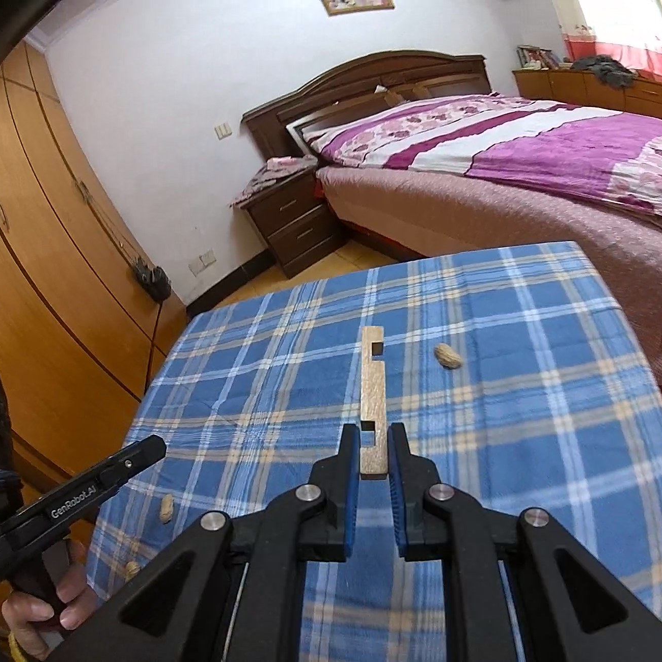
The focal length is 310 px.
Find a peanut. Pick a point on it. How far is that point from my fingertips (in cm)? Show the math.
Where the fingertips would meet: pixel (373, 440), depth ≈ 12.9 cm
Peanut: pixel (449, 355), depth ≈ 23.5 cm
Forward = object depth − fingertip depth = 23.5 − 12.9 = 10.6 cm
Right of the fingertips ≈ 5.9 cm
Down from the fingertips ≈ -3.5 cm
Straight-line distance = √(forward² + right² + down²) = √(10.6² + 5.9² + (-3.5)²) = 12.6 cm
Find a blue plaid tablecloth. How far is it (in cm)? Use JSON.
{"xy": [523, 408], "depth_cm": 19.0}
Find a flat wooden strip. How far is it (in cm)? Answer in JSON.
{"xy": [374, 387], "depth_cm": 14.0}
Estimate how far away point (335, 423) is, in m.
0.235
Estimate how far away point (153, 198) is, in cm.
132.8
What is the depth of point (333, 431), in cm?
23.0
